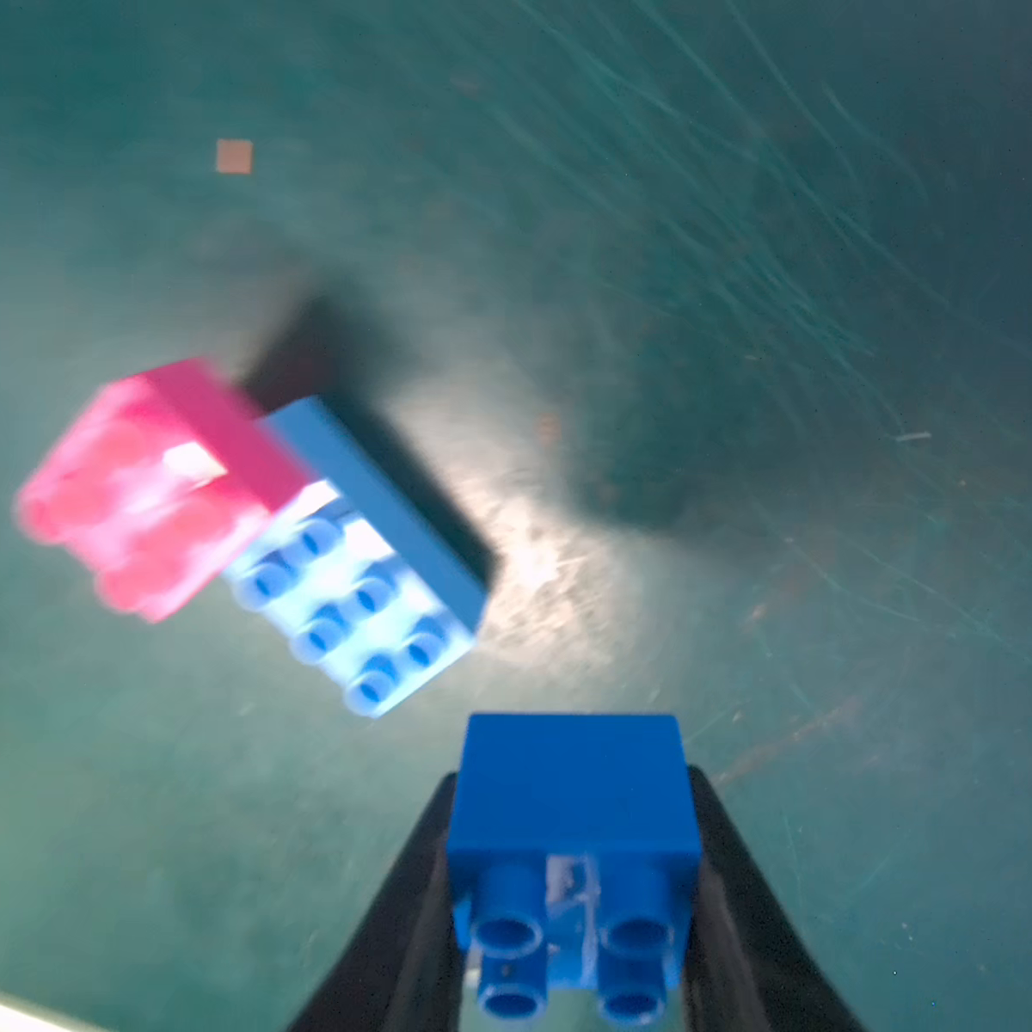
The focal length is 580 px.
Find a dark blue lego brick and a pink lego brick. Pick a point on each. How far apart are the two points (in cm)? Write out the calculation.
Dark blue lego brick: pixel (574, 847), depth ≈ 7.0 cm
Pink lego brick: pixel (167, 478), depth ≈ 10.0 cm
Gap in the image plane ≈ 8.2 cm
Depth gap = 10.0 − 7.0 = 3.0 cm
Straight-line distance = √(gap in the image plane² + depth gap²) = √(8.2² + 3.0²) = 8.7 cm
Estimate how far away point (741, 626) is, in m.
0.145
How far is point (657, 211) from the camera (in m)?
0.117
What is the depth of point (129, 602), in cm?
10.7
